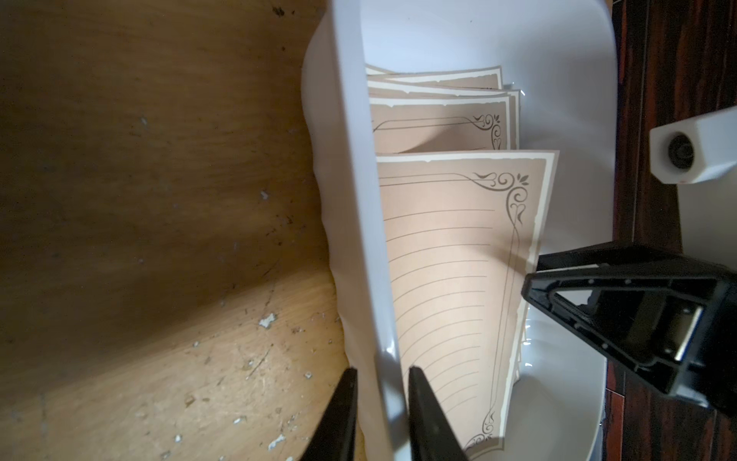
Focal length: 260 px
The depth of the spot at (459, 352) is 19.8 centimetres.
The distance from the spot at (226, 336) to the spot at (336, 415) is 6.8 centimetres.
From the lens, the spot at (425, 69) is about 15.3 centimetres away.
